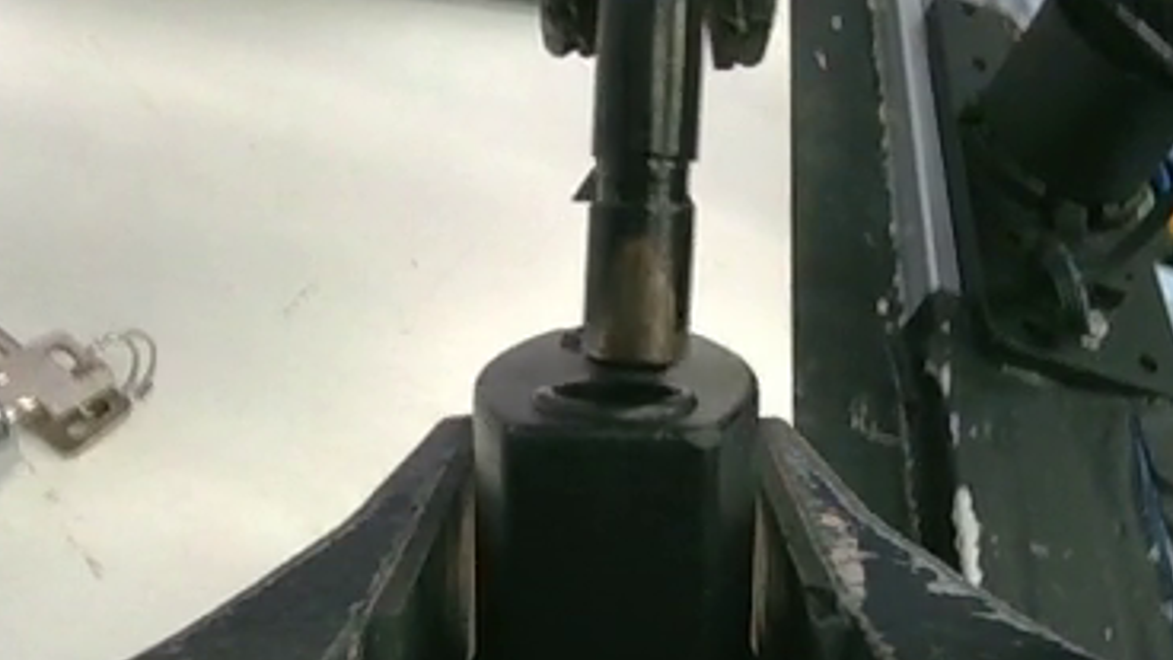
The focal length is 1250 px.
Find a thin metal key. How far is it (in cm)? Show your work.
Pixel: (58, 381)
Endpoints: (6, 406), (79, 339)
Apparent span = √((79 - 6)² + (406 - 339)²) = 99 px
Physical span ≈ 2.0 cm
Distance from the camera = focal length × physical span / apparent span = 1250 × 2.0 / 99 = 25.3 cm
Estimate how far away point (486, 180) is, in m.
0.355
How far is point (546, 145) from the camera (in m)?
0.375
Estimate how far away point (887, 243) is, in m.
0.416
